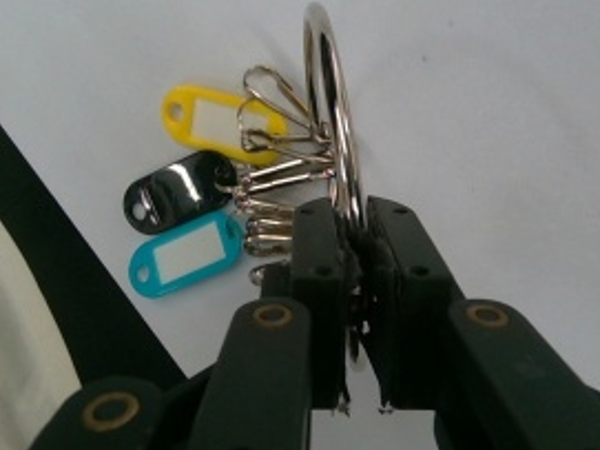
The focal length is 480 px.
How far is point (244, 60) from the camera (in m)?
0.17
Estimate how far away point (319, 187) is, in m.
0.17
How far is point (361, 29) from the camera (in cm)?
16.3
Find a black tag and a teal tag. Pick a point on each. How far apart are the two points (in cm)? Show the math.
Black tag: at (176, 193), depth ≈ 17.6 cm
Teal tag: at (184, 256), depth ≈ 17.7 cm
Difference in the image plane ≈ 2.3 cm
Depth difference = 17.7 - 17.6 = 0.1 cm
Distance = sqrt(difference in the image plane^2 + depth difference^2) = sqrt(2.3^2 + 0.1^2) = 2.3 cm
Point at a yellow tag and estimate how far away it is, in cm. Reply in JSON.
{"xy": [209, 125], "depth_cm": 17.4}
